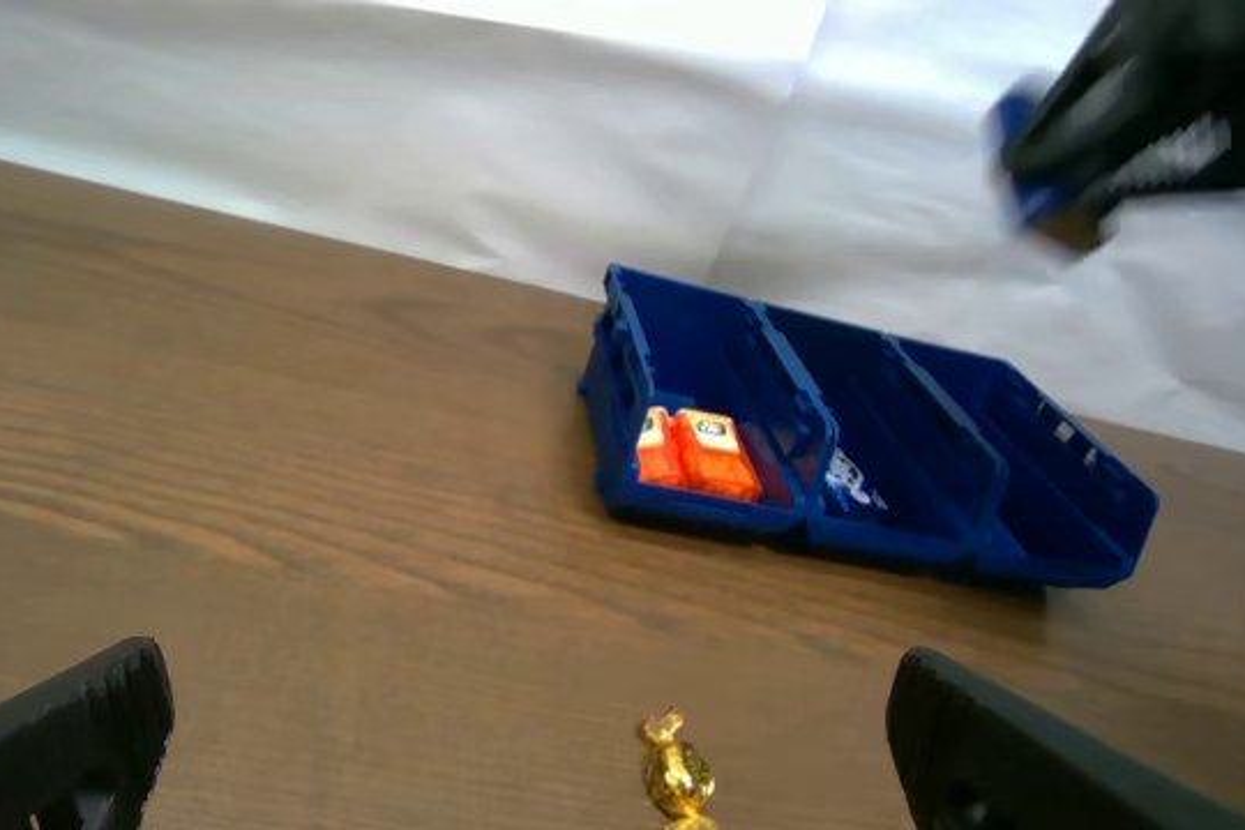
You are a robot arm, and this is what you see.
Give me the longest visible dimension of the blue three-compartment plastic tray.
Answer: 31.8 centimeters
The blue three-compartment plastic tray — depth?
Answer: 47.3 centimeters
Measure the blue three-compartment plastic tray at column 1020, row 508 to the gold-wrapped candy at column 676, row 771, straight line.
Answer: 34.1 centimeters
